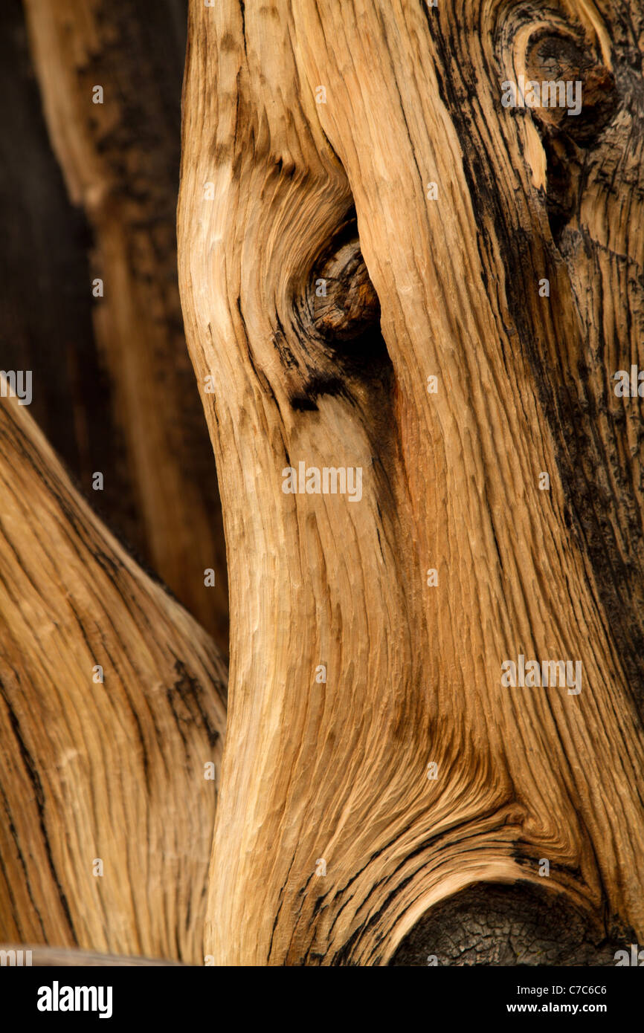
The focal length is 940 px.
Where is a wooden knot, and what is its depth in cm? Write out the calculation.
Pixel: (570, 86)
Opposite edges: (540, 30), (596, 135)
Size in pixels = √((596 - 540)² + (135 - 30)²) = 119 px
Real size ≈ 5.5 cm
Distance from the camera = focal length · real size / size in pixels = 940 · 5.5 / 119 = 43.4 cm
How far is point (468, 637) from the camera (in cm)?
42.1
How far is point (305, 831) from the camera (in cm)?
41.6
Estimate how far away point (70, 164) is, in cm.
57.9
